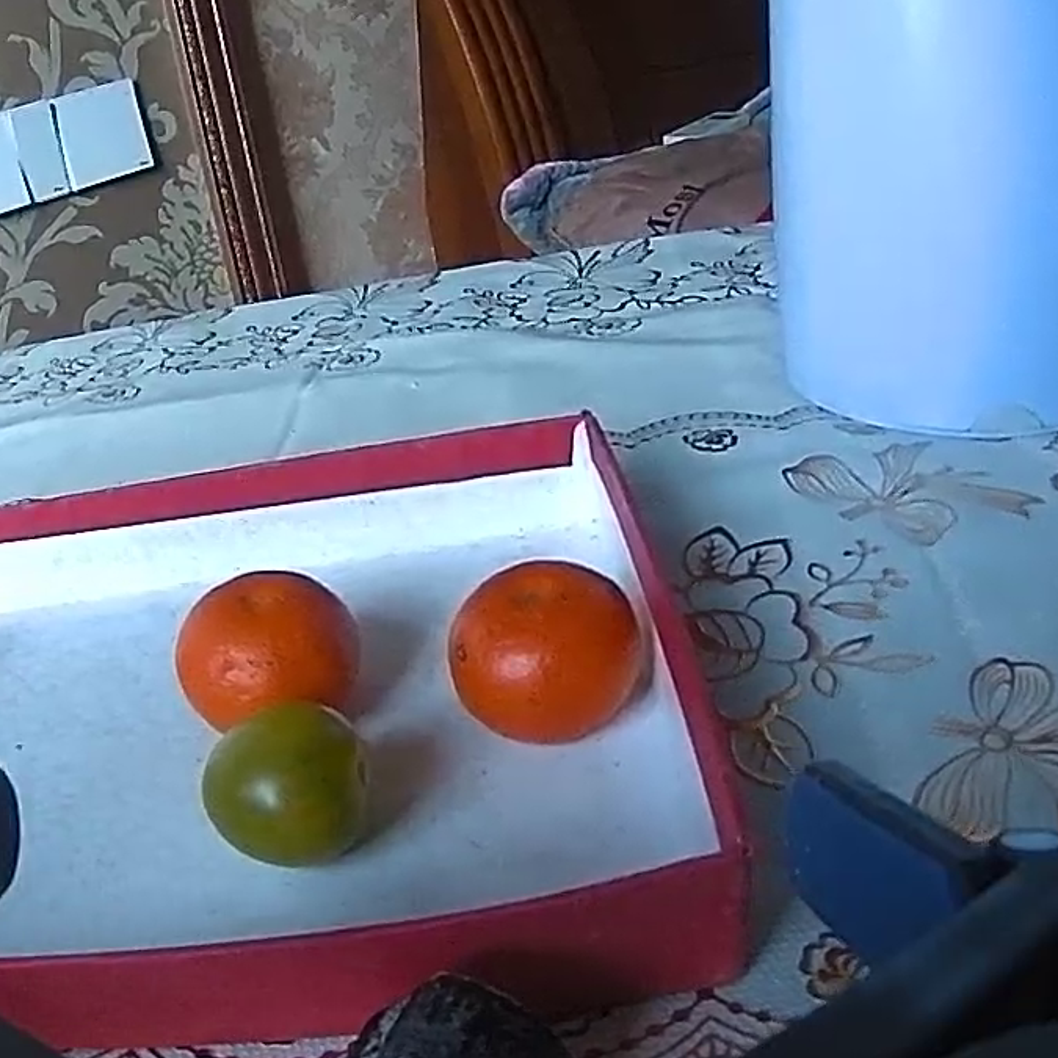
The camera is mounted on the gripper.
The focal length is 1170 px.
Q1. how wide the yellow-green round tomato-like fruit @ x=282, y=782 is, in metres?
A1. approximately 0.033 metres

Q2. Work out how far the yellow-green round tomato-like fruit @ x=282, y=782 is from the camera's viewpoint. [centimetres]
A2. approximately 22.0 centimetres

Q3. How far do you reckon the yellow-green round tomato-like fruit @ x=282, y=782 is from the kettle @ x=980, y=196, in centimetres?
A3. approximately 28.1 centimetres

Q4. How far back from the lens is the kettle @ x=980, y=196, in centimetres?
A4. approximately 33.4 centimetres

